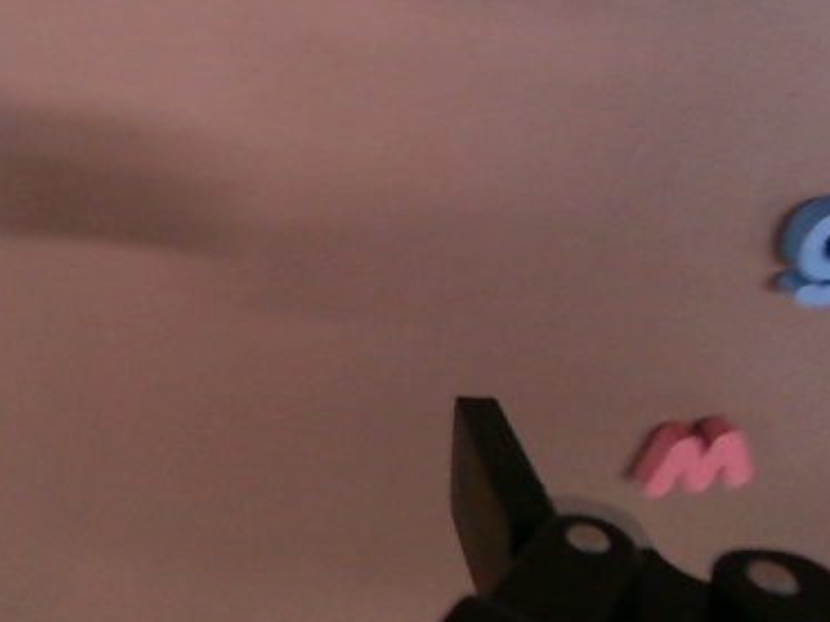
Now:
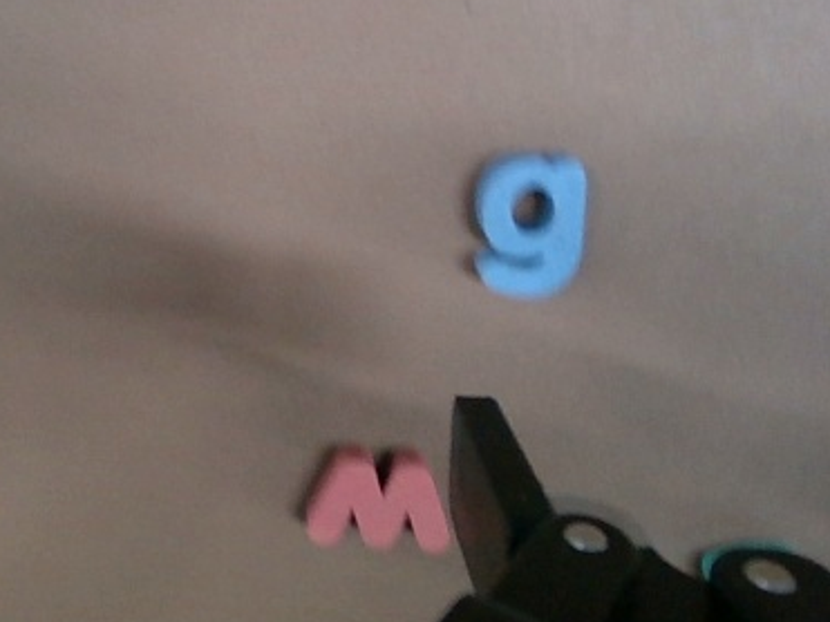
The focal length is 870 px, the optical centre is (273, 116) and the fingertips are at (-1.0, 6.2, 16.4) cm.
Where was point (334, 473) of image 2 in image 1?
[660, 443]
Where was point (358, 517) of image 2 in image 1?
[685, 474]
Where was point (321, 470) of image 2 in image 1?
[648, 442]
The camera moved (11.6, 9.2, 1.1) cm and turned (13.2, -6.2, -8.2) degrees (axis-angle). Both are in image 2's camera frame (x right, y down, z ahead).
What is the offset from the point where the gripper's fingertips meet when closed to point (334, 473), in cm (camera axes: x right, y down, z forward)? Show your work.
In image 1: (660, 443)
Lens distortion: small
Corrected for the turn = (660, 443) rotated by (-13.2, 6.2, 8.2) degrees = (766, 801)
Shift in x = 766 - 334 = 432 px
Pixels from centre = 766 - 273 = 493 px
Depth = (focal length * move right - pixels from centre * move ahead) / shift = (870 * 11.6 - 493 * 1.1) / 432 = (10092 - 542.3) / 432 = 9549.7 / 432 = 22.1 cm
Right of the camera = (x - centre x) * depth / focal length = (334 - 273) * 22.1 / 870 = 1.5 cm
Down from the camera = (y - centre y) * depth / focal length = (473 - 116) * 22.1 / 870 = 9.1 cm
Offset = (right, down, depth) - fingertips = (1.5, 9.1, 22.1) - (-1.0, 6.2, 16.4) = (2.5, 2.9, 5.7) cm
Would closing now pinch that exact spot? no
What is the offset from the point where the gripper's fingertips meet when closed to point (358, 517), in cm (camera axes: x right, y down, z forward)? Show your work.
In image 1: (685, 474)
Lens distortion: small
Corrected for the turn = (685, 474) rotated by (-13.2, 6.2, 8.2) degrees = (797, 851)
Shift in x = 797 - 358 = 439 px
Pixels from centre = 797 - 273 = 524 px
Depth = (focal length * move right - pixels from centre * move ahead) / shift = (870 * 11.6 - 524 * 1.1) / 439 = (10092 - 576.4) / 439 = 9515.6 / 439 = 21.7 cm
Right of the camera = (x - centre x) * depth / focal length = (358 - 273) * 21.7 / 870 = 2.1 cm
Down from the camera = (y - centre y) * depth / focal length = (517 - 116) * 21.7 / 870 = 10.0 cm
Offset = (right, down, depth) - fingertips = (2.1, 10.0, 21.7) - (-1.0, 6.2, 16.4) = (3.1, 3.8, 5.3) cm
Would closing now pinch that exact spot? no
